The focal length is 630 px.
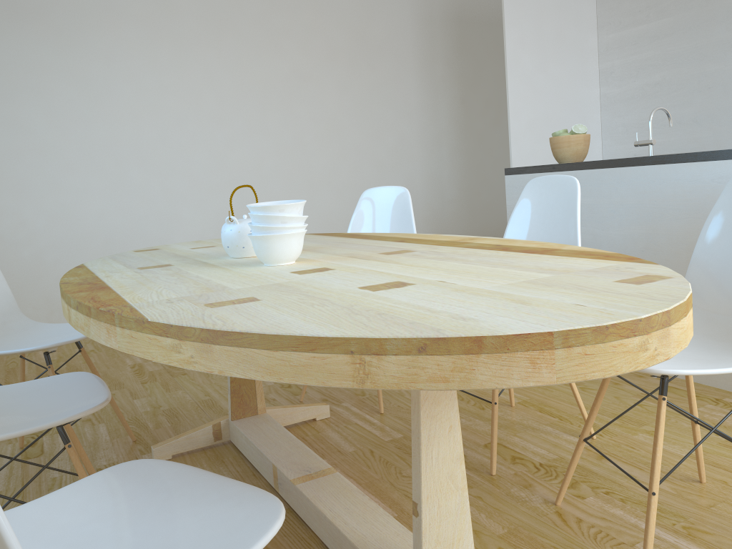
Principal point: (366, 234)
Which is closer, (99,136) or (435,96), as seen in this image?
(99,136)

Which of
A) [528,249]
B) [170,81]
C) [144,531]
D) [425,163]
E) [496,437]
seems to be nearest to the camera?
[144,531]

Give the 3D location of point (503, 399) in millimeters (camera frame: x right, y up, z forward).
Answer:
(562, -675, 2582)

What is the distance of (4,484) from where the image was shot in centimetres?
212

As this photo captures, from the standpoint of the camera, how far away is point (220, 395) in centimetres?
290

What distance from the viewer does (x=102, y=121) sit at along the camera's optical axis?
4.59m

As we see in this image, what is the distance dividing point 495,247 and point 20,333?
5.75 ft

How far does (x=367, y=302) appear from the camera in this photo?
1.01 m

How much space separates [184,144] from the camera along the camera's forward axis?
4.87 metres

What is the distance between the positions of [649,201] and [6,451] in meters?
2.79

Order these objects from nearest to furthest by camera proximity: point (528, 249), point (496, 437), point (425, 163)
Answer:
point (528, 249)
point (496, 437)
point (425, 163)

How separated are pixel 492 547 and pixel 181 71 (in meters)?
4.22

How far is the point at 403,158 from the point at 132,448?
3973 mm

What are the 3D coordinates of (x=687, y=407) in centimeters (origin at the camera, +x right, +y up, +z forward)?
(120, -65, 236)

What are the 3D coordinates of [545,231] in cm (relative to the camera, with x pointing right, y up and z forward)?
(65, 1, 229)

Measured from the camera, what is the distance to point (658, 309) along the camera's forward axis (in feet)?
2.67

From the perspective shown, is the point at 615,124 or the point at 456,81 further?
the point at 456,81

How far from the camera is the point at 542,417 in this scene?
7.76 feet

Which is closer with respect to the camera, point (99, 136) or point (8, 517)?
point (8, 517)

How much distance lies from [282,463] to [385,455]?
0.40 metres

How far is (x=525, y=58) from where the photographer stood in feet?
15.5

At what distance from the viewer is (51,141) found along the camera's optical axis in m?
4.43

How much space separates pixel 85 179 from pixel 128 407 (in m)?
2.30
